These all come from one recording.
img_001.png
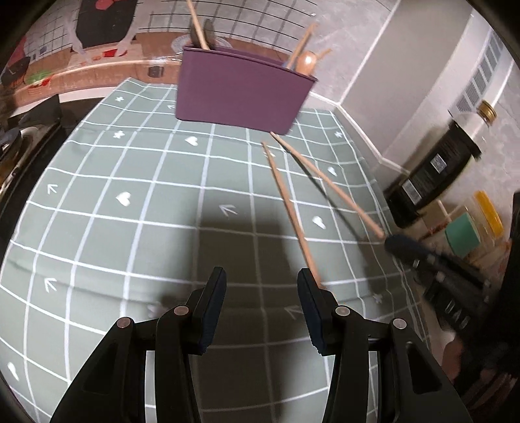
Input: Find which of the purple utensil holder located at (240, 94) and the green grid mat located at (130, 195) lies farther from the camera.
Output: the purple utensil holder
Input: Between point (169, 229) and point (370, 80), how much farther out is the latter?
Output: 0.129 metres
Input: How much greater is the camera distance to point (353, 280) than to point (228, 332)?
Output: 0.059 metres
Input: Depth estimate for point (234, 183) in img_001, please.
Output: 0.202 metres
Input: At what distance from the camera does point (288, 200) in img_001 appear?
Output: 0.208 metres
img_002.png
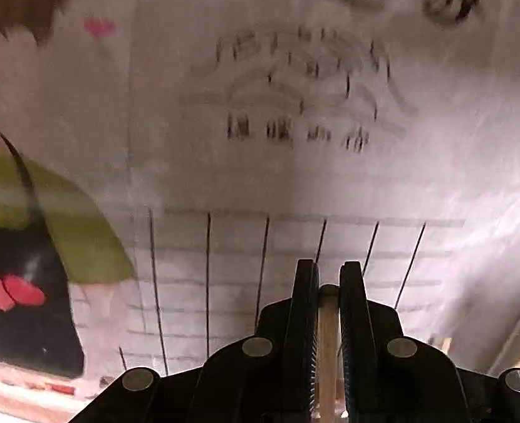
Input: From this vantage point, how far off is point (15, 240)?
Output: 0.264 metres
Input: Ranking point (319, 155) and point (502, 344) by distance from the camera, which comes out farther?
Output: point (502, 344)
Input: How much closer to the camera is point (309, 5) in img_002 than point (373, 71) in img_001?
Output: 0.062 metres
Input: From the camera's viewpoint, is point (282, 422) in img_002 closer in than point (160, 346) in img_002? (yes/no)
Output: yes
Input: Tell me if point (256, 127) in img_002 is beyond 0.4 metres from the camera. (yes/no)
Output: no
